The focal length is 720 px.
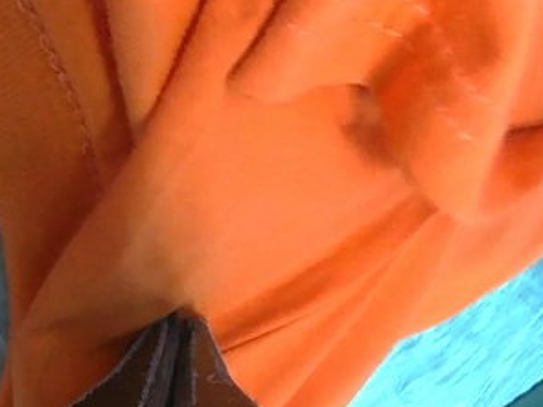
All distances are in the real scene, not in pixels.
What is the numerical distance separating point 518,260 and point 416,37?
16.7 centimetres

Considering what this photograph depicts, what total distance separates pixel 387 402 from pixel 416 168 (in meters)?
0.19

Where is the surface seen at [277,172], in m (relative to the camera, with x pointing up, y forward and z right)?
(0.006, 0.135, 0.001)

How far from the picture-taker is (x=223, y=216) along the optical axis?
0.431ft

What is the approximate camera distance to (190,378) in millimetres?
104

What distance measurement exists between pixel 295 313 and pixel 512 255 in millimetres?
122

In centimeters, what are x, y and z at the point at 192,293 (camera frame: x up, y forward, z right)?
(-1.8, 14.0, -1.6)

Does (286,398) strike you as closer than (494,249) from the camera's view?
Yes

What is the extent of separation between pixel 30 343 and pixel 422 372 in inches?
8.64

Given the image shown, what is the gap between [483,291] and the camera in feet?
0.86

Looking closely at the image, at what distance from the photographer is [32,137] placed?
0.334 feet

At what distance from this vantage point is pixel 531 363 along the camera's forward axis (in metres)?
0.44

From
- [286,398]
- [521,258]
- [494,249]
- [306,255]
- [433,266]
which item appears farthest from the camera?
[521,258]

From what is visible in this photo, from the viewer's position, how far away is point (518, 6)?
11.8 cm

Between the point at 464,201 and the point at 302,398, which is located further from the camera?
the point at 302,398

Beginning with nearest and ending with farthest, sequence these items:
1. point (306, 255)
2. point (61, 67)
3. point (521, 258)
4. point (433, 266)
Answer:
point (61, 67) < point (306, 255) < point (433, 266) < point (521, 258)

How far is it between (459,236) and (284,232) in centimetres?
8.5

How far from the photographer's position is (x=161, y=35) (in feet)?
0.33

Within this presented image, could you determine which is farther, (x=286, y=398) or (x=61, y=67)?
(x=286, y=398)

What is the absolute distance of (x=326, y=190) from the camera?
0.15m

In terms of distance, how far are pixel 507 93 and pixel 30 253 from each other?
0.08m

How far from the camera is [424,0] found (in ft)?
0.39

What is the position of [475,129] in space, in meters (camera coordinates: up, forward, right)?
(0.012, 0.126, 0.034)
